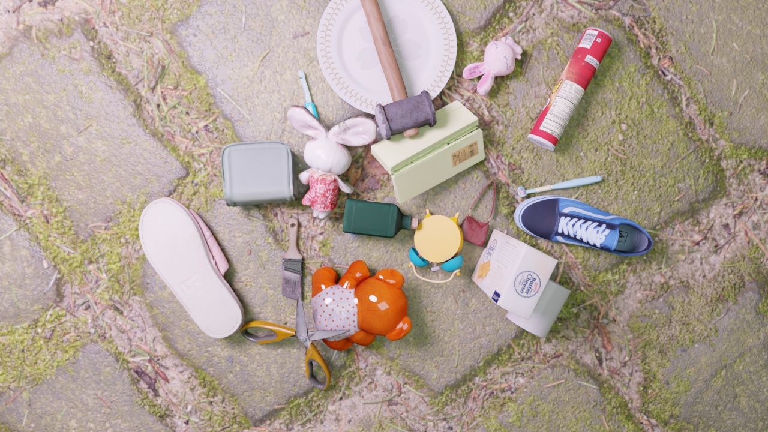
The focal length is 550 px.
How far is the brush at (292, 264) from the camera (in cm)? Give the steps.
Edges: (293, 218), (292, 299)
True size across the view ≈ 14.8 cm
Size in the image = √((293 − 292)² + (299 − 218)²) = 81 px
Depth = focal length × true size ÷ size in the image = 550 × 14.8 ÷ 81 = 100.5 cm
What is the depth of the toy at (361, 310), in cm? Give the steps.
Edges: (311, 305), (407, 305)
True size across the view ≈ 17.3 cm
Size in the image = 407 − 311 = 96 px
Depth = focal length × true size ÷ size in the image = 550 × 17.3 ÷ 96 = 99.1 cm
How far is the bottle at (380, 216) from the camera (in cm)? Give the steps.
Edges: (343, 214), (418, 223)
True size across the view ≈ 13.4 cm
Size in the image = √((418 − 343)² + (223 − 214)²) = 76 px
Depth = focal length × true size ÷ size in the image = 550 × 13.4 ÷ 76 = 97.0 cm
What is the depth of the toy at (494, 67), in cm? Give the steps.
Edges: (476, 90), (521, 47)
True size across the view ≈ 10.9 cm
Size in the image = √((521 − 476)² + (90 − 47)²) = 62 px
Depth = focal length × true size ÷ size in the image = 550 × 10.9 ÷ 62 = 96.7 cm
